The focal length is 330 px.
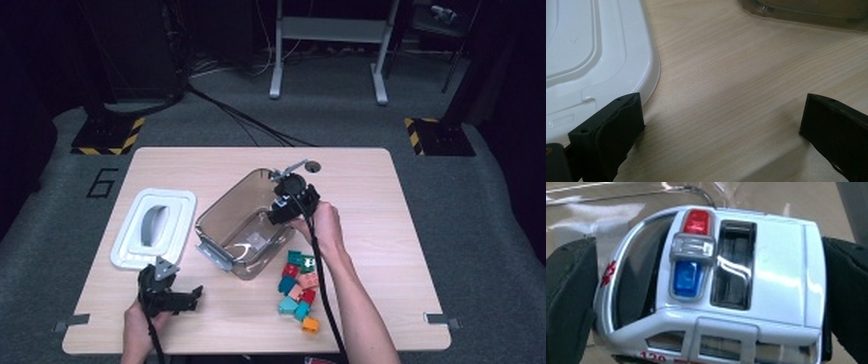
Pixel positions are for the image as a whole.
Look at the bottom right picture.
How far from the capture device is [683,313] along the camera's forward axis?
0.080m

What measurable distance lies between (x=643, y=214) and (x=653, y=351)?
164 millimetres

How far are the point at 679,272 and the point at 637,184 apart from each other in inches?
6.81

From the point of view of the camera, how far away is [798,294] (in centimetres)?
8.3

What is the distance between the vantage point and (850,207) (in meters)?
0.123

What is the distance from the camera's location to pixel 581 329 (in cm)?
8.2

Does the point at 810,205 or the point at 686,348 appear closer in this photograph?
the point at 686,348

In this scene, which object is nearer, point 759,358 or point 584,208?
point 759,358

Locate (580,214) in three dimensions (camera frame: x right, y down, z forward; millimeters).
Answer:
(-90, -41, 224)

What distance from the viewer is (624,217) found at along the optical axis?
0.753 feet

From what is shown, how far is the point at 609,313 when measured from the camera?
8.4 centimetres

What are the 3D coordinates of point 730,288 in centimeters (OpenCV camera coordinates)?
(0.6, 0.4, 8.5)

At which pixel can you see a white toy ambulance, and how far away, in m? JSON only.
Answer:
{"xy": [738, 282], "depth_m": 0.085}

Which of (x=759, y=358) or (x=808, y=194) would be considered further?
(x=808, y=194)

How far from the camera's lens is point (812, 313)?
8.1 centimetres

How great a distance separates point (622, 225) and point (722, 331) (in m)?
0.168

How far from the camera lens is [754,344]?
0.264ft
